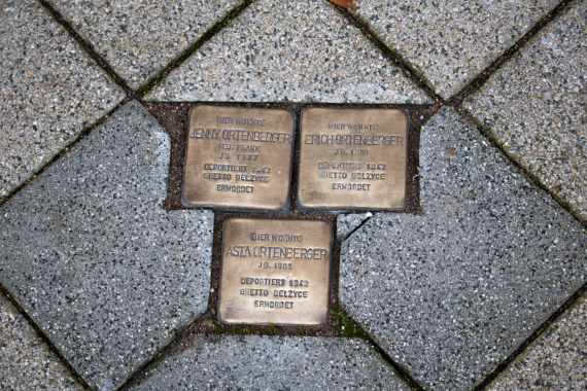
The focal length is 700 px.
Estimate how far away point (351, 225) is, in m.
0.628
